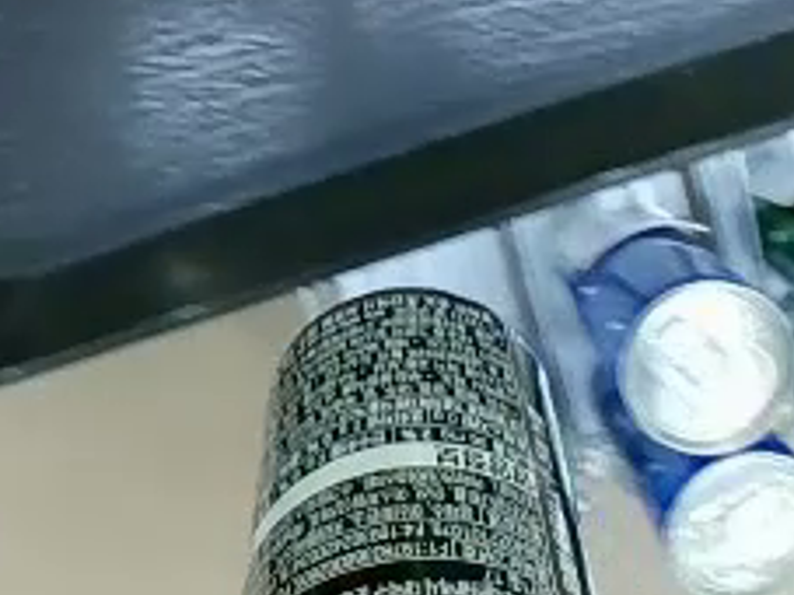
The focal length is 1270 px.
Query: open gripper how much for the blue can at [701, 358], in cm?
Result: Something like 5.0 centimetres.
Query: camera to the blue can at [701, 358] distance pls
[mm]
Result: Roughly 352 millimetres from the viewpoint.
